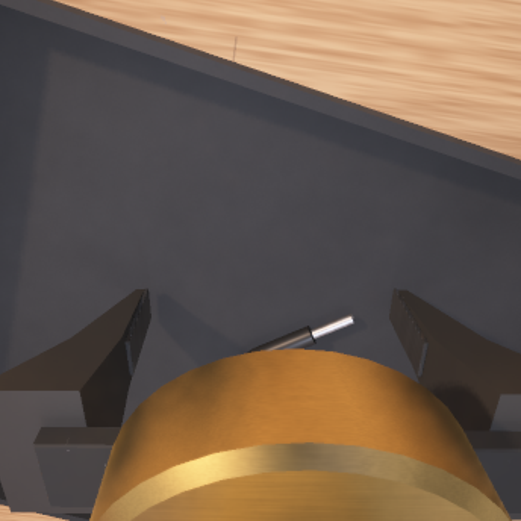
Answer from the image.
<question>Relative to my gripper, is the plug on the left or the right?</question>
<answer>Pretty sure it's right.</answer>
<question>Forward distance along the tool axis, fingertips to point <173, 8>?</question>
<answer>0.8 centimeters or so.</answer>
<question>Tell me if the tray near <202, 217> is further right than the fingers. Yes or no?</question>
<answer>no</answer>
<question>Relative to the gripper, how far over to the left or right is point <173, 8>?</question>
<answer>Just about 3.4 centimeters to the left.</answer>
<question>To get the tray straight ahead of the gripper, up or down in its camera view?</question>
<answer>Move up in the image.</answer>
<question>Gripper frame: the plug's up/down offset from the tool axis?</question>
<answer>Looks like 1.3 centimeters down.</answer>
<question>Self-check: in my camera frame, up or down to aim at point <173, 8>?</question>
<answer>Shift up, then it points at point <173, 8>.</answer>
